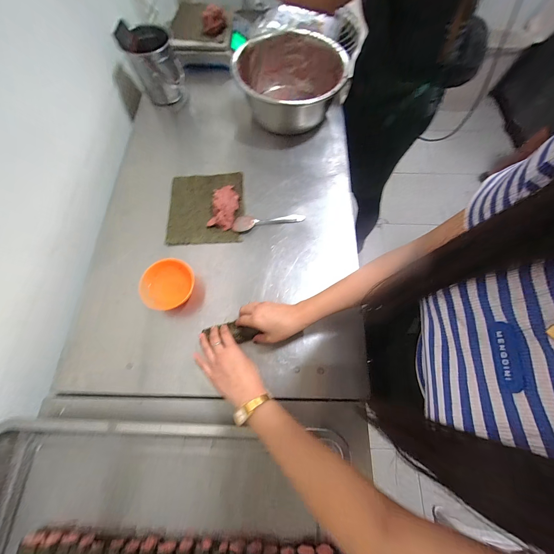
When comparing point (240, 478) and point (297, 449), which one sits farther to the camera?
point (240, 478)

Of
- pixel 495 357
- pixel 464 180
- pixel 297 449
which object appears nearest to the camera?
pixel 495 357

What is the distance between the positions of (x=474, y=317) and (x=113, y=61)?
1.010 meters

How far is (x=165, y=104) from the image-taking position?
751 millimetres

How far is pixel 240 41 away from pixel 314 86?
1.081 ft

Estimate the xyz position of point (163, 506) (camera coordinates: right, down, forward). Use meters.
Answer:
(-0.193, 0.389, 0.414)

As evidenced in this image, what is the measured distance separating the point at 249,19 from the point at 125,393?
48.17 inches

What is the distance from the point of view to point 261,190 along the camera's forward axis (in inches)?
24.51

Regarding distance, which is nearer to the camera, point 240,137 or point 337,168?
point 337,168

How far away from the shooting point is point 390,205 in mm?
1395

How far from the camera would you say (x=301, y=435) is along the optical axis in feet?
1.028

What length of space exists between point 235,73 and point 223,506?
888 millimetres

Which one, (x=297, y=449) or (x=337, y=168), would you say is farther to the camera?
(x=337, y=168)

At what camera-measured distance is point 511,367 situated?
169mm

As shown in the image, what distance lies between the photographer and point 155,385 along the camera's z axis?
465 millimetres

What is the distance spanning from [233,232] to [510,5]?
0.809 m

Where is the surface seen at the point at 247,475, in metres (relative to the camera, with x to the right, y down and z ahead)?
(-0.051, 0.338, 0.416)

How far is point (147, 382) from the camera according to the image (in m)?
0.466

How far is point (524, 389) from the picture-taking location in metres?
0.158

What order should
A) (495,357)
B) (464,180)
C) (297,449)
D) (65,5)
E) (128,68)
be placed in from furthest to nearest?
(464,180) > (128,68) > (65,5) > (297,449) > (495,357)

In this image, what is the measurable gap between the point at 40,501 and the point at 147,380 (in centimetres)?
23.8

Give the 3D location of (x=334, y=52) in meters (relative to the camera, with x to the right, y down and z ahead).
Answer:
(0.146, -0.566, 0.615)

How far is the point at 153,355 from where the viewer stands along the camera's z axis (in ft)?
1.596
